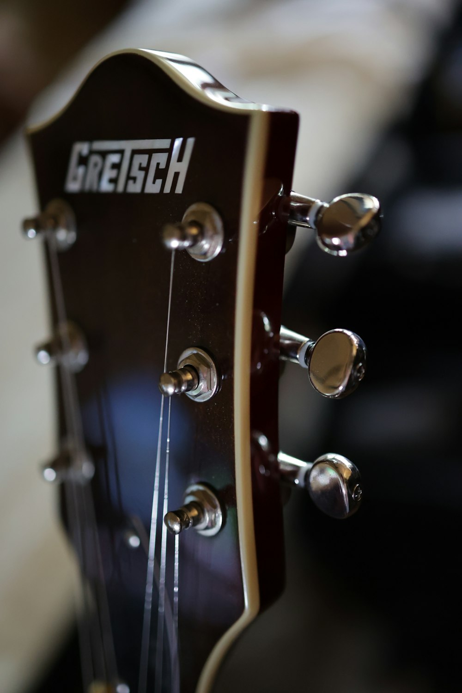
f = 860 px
point x=131, y=589 distance from the chrome hardware seen at x=338, y=220 - 199 mm
depth at the chrome hardware seen at x=338, y=220 - 270 mm
point x=131, y=589 camera range - 379 mm
point x=244, y=508 range from camera - 313 mm
point x=91, y=176 z distance from camera - 348 mm
lens-to-point x=191, y=288 distance - 313 mm
